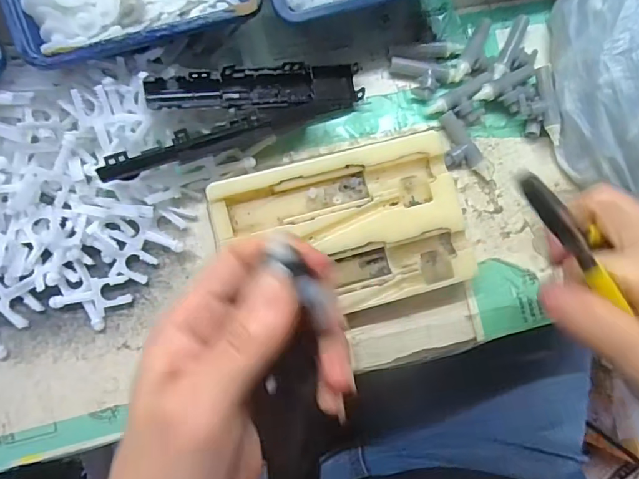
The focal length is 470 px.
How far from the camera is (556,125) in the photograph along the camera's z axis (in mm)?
285

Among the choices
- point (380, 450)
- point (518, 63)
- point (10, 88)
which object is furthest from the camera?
point (380, 450)

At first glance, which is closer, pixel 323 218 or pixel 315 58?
pixel 323 218

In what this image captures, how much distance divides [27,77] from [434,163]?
224mm

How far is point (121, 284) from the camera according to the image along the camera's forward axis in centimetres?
26.6

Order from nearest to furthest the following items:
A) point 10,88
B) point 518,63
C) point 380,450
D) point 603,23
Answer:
point 10,88 → point 603,23 → point 518,63 → point 380,450

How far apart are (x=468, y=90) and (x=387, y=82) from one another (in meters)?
0.050

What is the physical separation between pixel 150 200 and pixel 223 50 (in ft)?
0.330

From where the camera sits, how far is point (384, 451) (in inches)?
15.19

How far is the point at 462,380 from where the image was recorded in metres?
0.416

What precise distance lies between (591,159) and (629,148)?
0.021 meters

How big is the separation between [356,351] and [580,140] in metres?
0.190

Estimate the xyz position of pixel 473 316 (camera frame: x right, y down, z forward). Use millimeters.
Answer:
(95, 48, 287)

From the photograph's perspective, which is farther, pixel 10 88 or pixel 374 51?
pixel 374 51

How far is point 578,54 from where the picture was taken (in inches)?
10.90

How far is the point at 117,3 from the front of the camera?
0.243 m

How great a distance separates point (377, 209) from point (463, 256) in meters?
0.057

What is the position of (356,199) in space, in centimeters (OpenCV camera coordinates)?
(2.2, -2.3, 27.3)

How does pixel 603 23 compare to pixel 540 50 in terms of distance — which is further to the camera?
pixel 540 50

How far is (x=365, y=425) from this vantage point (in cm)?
41.8

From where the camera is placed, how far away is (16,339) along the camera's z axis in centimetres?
26.2

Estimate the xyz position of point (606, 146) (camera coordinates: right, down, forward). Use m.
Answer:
(0.173, -0.056, 0.278)

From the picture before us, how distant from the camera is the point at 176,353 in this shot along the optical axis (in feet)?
0.523
